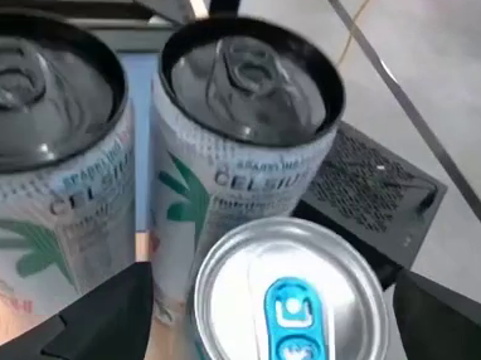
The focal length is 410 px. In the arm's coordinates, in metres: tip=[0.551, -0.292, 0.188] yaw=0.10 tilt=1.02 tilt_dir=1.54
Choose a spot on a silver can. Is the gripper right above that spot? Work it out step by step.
Silver can: pixel (281, 344)
Going straight down, the gripper lands at: (278, 289)
Offset right in the picture ≈ -0.002 m
Offset up in the picture ≈ -0.016 m
Picture right, in the arm's axes = (cos(yaw), sin(yaw)) = (cos(0.10), sin(0.10)) = (0.995, 0.100)
Picture up, in the arm's axes = (-sin(yaw), cos(yaw)) = (-0.100, 0.995)
Move = offset right × picture right + offset up × picture up = -0.002 × (0.995, 0.100) + (-0.016) × (-0.100, 0.995) = (0.000, -0.016) m
Target = tip + move = (0.551, -0.292) + (0.000, -0.016) = (0.551, -0.308) m
Length of the move = √(0.000² + (-0.016)²) = 0.016 m
Lined up (within 0.02 m)? 0.016 < 0.02, so yes
